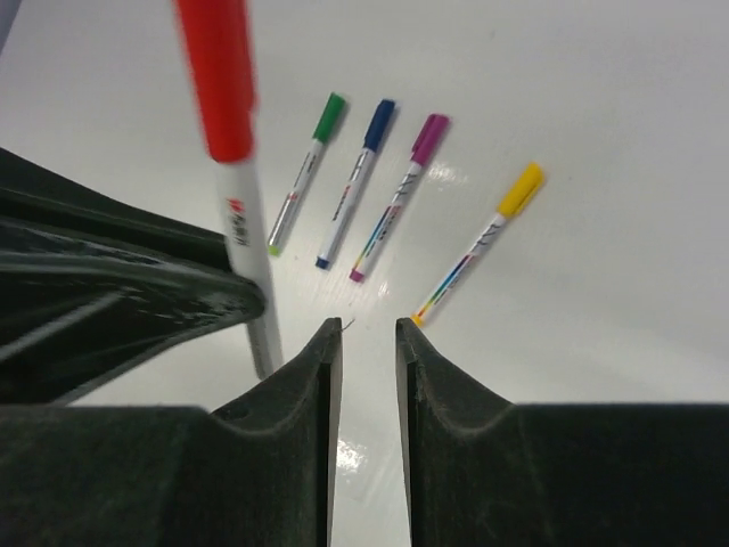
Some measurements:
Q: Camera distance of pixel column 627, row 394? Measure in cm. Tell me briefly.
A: 28.2 cm or so.
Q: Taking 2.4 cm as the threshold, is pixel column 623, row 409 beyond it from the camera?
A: yes
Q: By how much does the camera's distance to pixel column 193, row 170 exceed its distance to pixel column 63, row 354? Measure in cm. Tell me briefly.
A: 28.5 cm behind.
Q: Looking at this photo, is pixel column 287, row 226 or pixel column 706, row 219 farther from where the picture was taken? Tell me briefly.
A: Pixel column 287, row 226 sits farther back.
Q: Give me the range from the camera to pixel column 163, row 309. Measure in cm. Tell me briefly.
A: I'd estimate 11.8 cm.
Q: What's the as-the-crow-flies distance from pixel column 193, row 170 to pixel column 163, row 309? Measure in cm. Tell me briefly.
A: My estimate is 32.5 cm.
